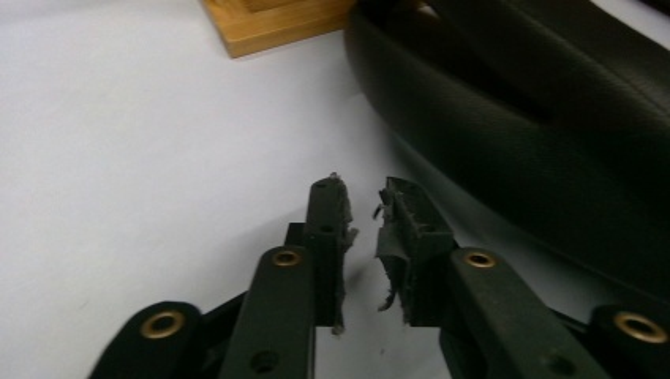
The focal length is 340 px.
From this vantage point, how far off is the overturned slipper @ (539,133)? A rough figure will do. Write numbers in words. Nine centimetres
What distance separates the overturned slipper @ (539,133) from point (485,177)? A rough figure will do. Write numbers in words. Two centimetres
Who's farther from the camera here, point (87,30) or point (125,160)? Point (87,30)
